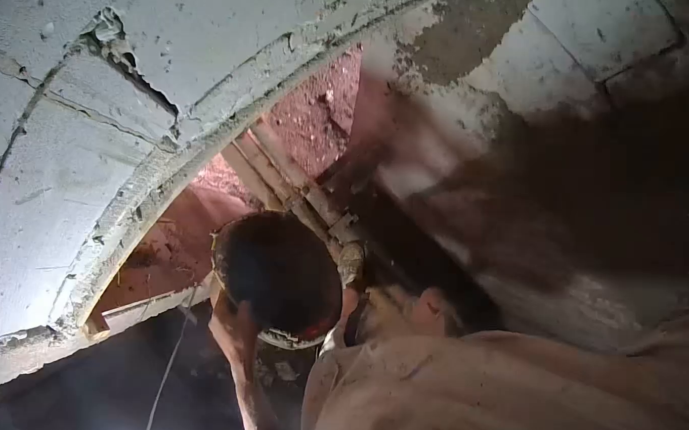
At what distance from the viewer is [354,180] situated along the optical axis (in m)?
1.725

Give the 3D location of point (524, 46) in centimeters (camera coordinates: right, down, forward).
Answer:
(30.7, -29.9, 42.0)

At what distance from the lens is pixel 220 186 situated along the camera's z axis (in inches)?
110.06

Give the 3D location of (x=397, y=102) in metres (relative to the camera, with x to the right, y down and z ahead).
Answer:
(0.180, -0.398, 1.036)

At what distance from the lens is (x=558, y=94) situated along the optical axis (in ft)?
1.450

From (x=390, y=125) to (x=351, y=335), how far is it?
953 millimetres

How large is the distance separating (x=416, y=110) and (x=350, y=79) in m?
2.133

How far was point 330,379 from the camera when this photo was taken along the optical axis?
0.438m

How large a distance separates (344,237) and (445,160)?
57.6 centimetres

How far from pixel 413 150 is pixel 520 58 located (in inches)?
31.23

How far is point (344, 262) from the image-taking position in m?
1.376

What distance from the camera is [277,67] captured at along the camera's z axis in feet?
1.308

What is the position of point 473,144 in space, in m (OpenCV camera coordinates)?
(0.366, -0.202, 0.819)

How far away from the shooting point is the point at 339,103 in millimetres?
2868

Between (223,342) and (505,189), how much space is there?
87.8 cm

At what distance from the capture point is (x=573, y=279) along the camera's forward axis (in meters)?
0.904

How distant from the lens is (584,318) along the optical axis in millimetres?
1042
